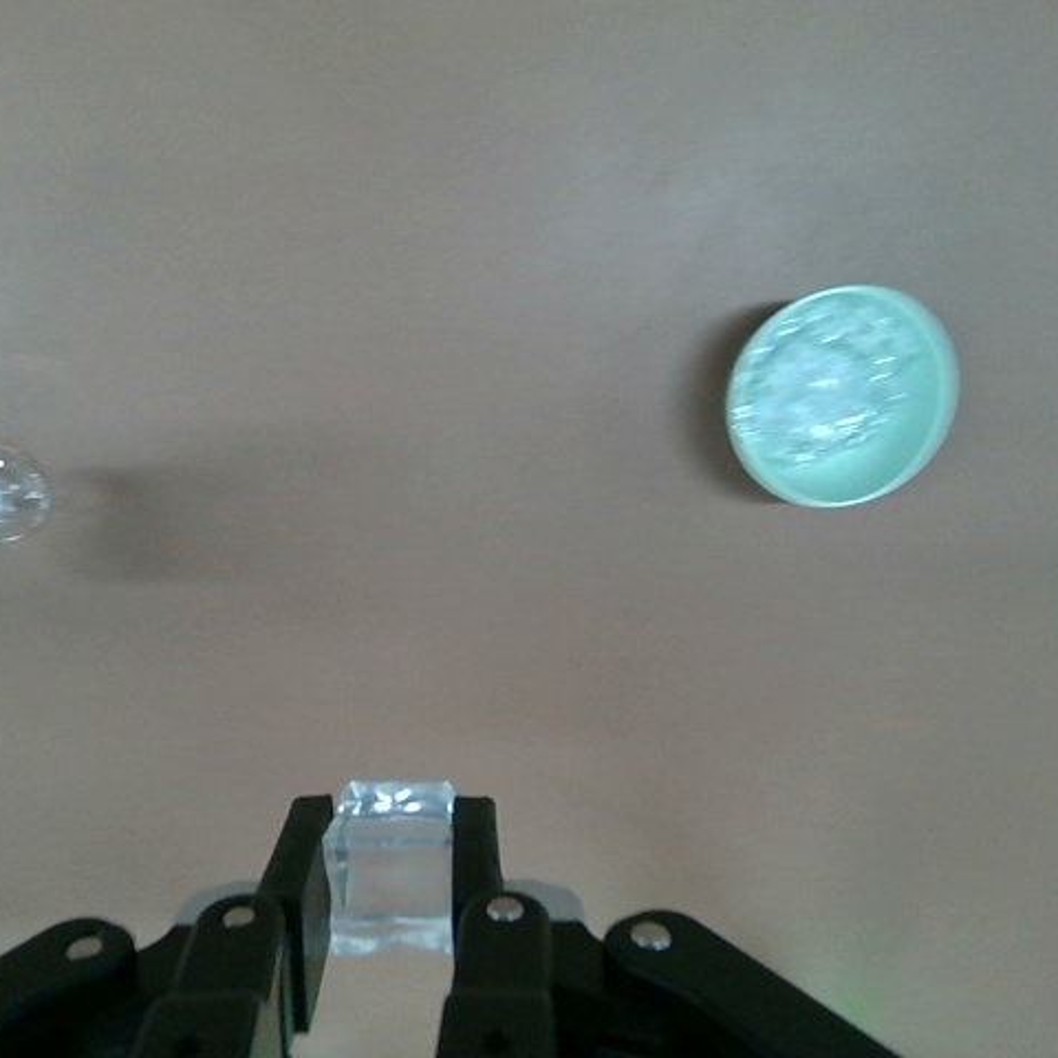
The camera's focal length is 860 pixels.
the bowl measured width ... 142 millimeters.
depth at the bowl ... 554 millimeters.
